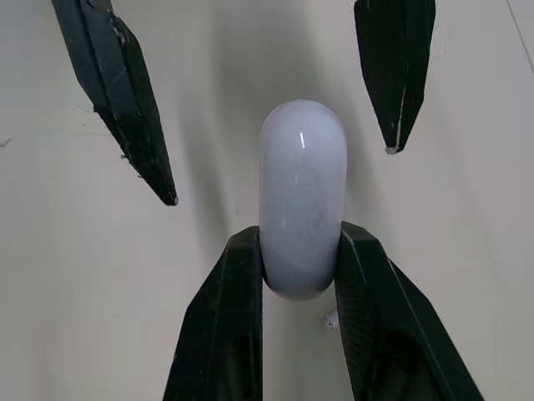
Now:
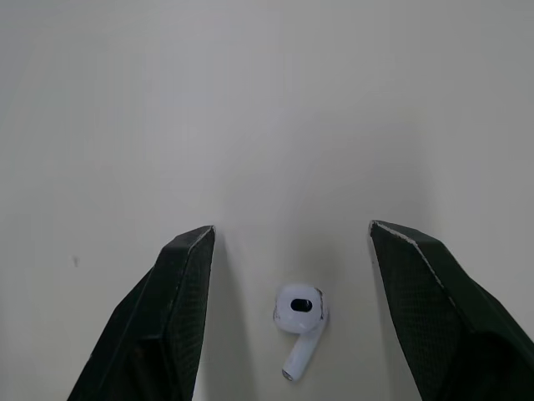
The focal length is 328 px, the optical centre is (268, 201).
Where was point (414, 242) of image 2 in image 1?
on the gripper
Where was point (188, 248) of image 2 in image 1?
on the gripper
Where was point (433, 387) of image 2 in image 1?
on the gripper
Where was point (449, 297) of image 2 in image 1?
on the gripper
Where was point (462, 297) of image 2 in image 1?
on the gripper
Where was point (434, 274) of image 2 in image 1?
on the gripper
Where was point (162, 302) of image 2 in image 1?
on the gripper
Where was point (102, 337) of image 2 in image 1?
on the gripper
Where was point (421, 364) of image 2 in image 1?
on the gripper
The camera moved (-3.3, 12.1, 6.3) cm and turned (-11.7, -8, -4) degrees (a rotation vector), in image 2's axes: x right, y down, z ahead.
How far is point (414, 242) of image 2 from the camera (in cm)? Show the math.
In image 1: it moves with the camera, so can't triangulate
Estimated depth ≈ 7.5 cm
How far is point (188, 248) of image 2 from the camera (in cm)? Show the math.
In image 1: it moves with the camera, so can't triangulate
Estimated depth ≈ 8.1 cm
